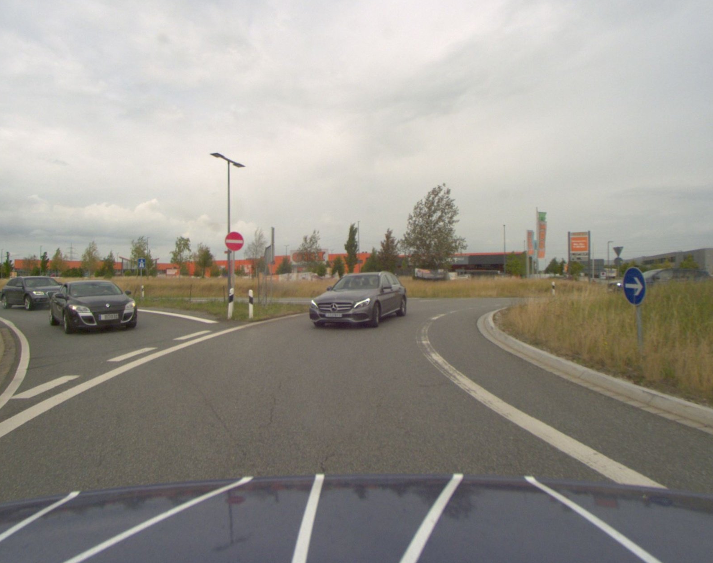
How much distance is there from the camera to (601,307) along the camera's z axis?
11546 millimetres

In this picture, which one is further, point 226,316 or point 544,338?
point 226,316

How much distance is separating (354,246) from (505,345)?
37.1 meters

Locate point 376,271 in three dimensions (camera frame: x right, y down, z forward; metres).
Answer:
(2.56, -1.47, 57.81)

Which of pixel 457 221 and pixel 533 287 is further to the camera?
pixel 457 221

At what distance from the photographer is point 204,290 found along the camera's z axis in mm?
36705

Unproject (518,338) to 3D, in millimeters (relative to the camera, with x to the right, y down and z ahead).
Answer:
(3290, 1168, 8845)

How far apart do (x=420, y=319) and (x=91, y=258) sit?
6059 centimetres

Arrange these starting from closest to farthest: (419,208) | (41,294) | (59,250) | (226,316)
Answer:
(226,316), (41,294), (419,208), (59,250)

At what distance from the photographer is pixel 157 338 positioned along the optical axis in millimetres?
10288

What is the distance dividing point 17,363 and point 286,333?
5.75m

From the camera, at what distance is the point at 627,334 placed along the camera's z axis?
28.7 feet

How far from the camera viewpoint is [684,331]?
302 inches

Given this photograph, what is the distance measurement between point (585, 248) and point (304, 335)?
53.2 meters

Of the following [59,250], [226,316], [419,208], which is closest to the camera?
[226,316]

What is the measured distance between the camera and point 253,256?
57.5m

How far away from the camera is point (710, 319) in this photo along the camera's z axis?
25.3 ft

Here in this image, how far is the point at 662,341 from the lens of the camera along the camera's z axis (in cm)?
759

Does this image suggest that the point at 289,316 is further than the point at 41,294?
No

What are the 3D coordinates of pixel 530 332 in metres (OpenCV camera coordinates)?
(3.40, 0.99, 8.49)

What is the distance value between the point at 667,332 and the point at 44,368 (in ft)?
37.4

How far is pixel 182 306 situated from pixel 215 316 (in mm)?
7259

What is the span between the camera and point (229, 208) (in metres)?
19.0
